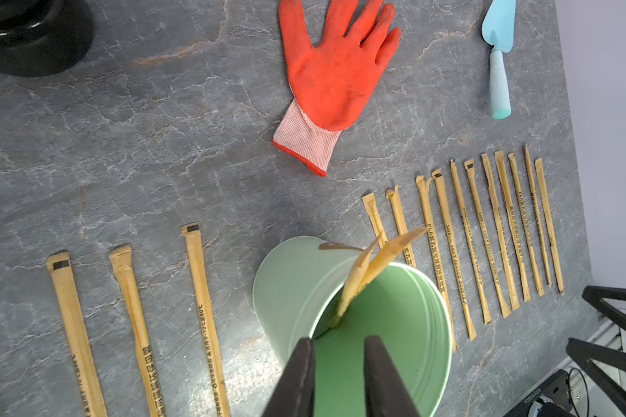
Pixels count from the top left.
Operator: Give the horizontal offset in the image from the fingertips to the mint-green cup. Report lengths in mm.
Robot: My estimate is 53 mm to the right.
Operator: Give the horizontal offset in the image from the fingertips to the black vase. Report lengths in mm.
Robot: My estimate is 180 mm to the left.
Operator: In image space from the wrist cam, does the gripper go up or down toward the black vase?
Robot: Up, toward the black vase.
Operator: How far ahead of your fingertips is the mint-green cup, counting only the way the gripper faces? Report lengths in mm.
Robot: Around 97 mm to go.
